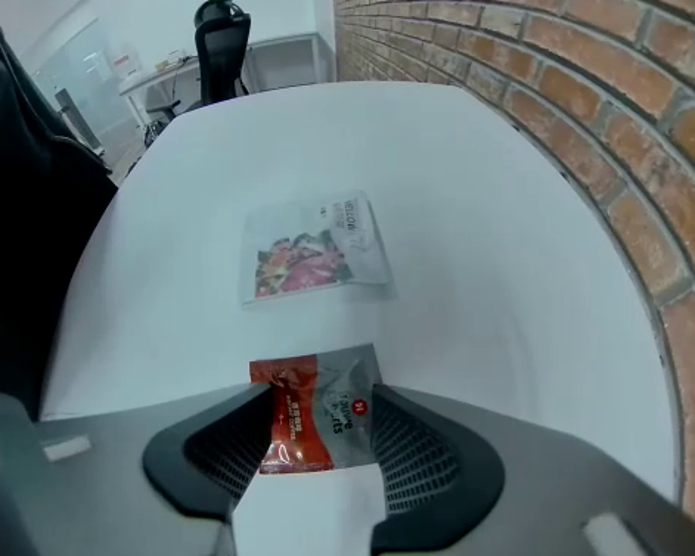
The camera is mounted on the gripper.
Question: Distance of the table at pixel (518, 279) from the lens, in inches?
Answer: 5.9 inches

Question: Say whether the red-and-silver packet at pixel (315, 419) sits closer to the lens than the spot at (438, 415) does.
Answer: nope

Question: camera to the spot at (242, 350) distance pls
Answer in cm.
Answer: 12.3 centimeters

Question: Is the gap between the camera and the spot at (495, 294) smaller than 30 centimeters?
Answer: yep

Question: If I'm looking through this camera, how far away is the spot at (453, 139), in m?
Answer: 0.243 meters

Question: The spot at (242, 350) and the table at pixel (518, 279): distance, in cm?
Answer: 20.0 centimeters

